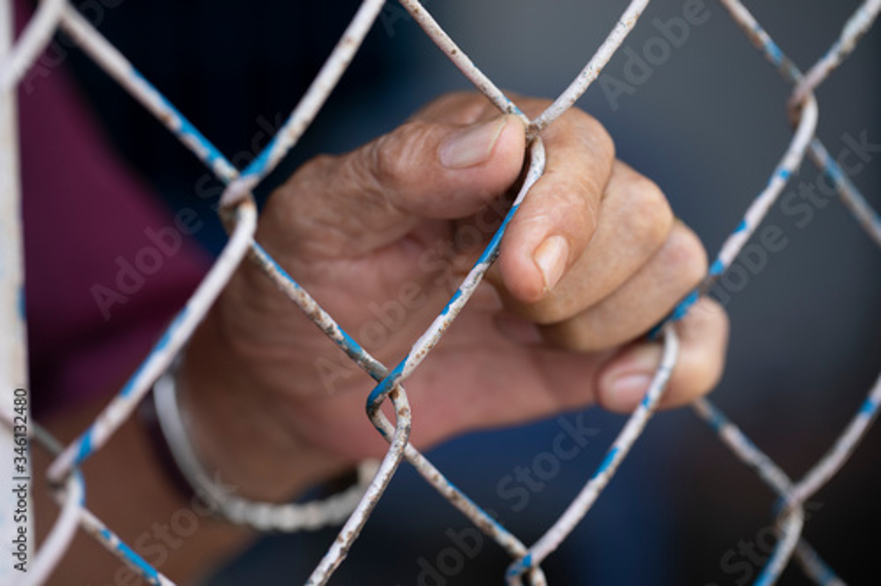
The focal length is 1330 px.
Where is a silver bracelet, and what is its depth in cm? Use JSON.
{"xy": [240, 504], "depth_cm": 34.0}
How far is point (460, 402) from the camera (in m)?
0.320
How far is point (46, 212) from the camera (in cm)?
37.2
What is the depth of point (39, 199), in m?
0.370
